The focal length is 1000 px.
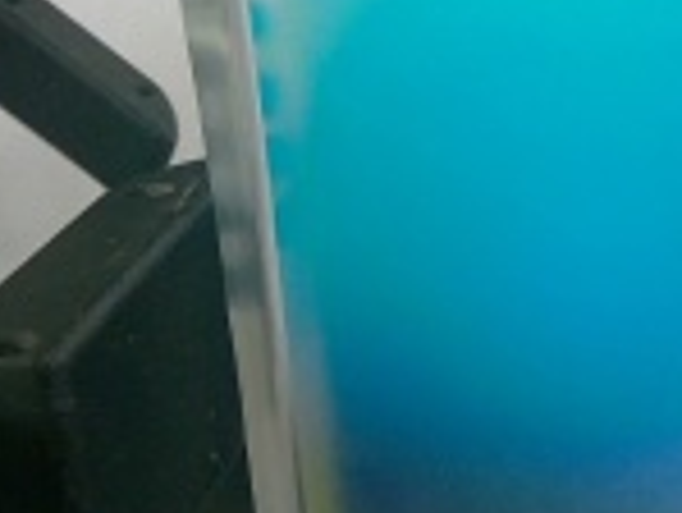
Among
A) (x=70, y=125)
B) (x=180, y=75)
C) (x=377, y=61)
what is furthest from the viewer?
(x=180, y=75)

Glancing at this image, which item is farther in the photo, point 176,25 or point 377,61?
point 176,25

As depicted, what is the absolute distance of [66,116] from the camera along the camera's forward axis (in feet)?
0.64

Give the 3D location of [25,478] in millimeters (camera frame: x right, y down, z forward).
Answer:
(-21, 15, 74)

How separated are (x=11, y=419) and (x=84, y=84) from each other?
12.6 cm

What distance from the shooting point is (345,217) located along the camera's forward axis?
0.08 meters

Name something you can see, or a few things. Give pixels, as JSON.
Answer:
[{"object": "translucent case", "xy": [647, 235]}]

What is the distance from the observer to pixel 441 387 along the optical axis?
0.286 ft

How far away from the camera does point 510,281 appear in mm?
81

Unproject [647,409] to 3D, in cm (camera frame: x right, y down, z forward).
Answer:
(2.6, 1.3, 8.3)

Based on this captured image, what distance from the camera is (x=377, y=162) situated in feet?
0.26

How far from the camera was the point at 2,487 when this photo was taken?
7.4 cm

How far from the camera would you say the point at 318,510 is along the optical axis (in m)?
0.10

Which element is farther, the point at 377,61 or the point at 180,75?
the point at 180,75

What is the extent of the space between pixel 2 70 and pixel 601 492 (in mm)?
145

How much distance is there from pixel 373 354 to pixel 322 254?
0.033 feet

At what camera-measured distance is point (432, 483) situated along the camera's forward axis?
0.09 meters

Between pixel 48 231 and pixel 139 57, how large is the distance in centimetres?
7.0
